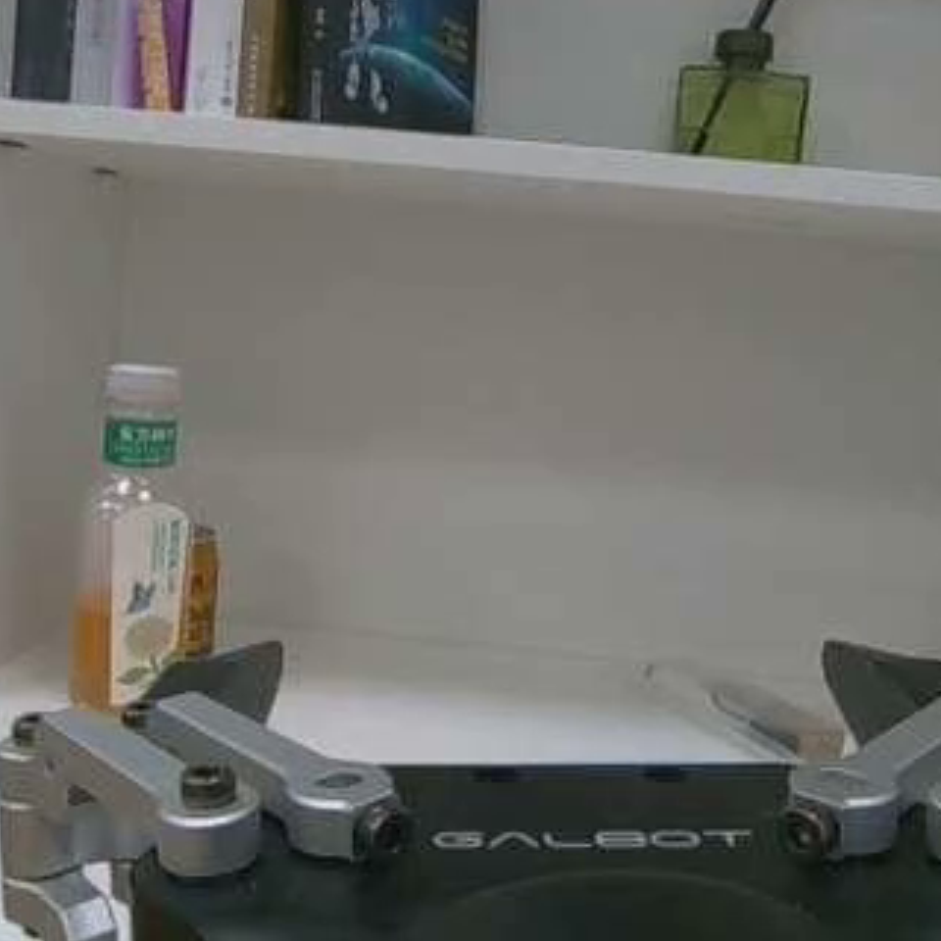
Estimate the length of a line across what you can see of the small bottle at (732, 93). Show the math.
True size ≈ 8.4 cm
Edges: (680, 90), (807, 98)
Apparent size = √((807 − 680)² + (98 − 90)²) = 127 px
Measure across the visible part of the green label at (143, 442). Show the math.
True size ≈ 4.0 cm
Edges: (104, 442), (177, 442)
Apparent size = 177 − 104 = 73 px
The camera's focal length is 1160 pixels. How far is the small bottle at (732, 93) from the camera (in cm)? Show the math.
Distance = focal length × true size ÷ apparent size = 1160 × 8.4 ÷ 127 = 76.7 cm
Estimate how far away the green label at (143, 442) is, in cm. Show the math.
Distance = focal length × true size ÷ apparent size = 1160 × 4.0 ÷ 73 = 63.6 cm
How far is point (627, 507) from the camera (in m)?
0.85
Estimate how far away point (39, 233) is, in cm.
71.9
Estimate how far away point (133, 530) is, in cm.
64.0
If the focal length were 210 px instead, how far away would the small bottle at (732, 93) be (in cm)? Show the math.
Distance = focal length × true size ÷ apparent size = 210 × 8.4 ÷ 127 = 13.9 cm
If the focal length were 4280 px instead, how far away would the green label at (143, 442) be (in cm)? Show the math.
Distance = focal length × true size ÷ apparent size = 4280 × 4.0 ÷ 73 = 234.5 cm
